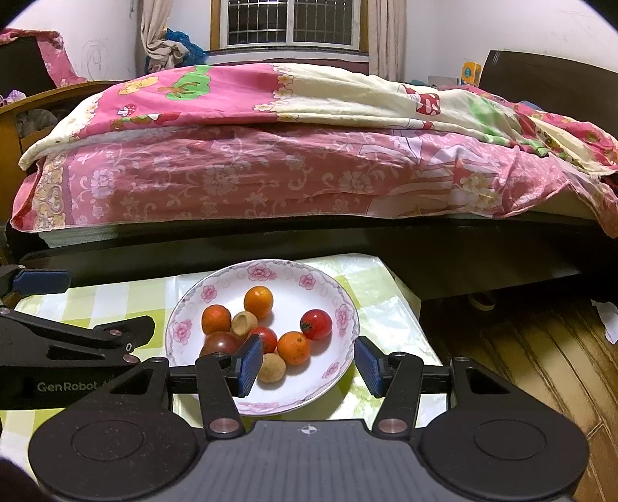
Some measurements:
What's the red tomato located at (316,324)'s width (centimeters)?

It's about 3.0cm across.

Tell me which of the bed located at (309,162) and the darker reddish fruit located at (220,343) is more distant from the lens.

The bed is deeper.

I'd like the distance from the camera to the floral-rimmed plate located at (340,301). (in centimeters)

The depth is 28.4cm.

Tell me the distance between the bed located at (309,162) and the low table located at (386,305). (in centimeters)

Roughly 18.7cm in a straight line.

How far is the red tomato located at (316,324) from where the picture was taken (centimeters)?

It's roughly 25.4cm from the lens.

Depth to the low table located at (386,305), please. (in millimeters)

Somewhere near 312mm.

